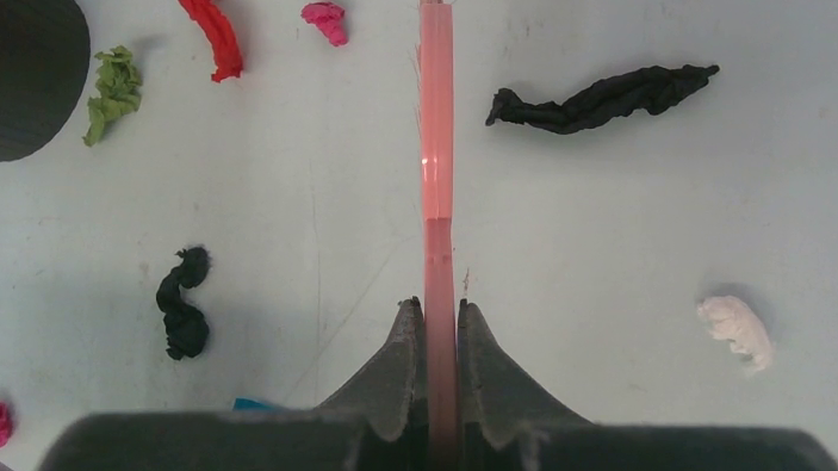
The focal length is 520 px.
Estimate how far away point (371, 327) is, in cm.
36.6
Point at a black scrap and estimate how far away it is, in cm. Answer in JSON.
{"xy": [651, 88], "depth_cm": 32.0}
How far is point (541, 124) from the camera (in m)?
0.338
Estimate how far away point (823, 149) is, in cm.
29.9
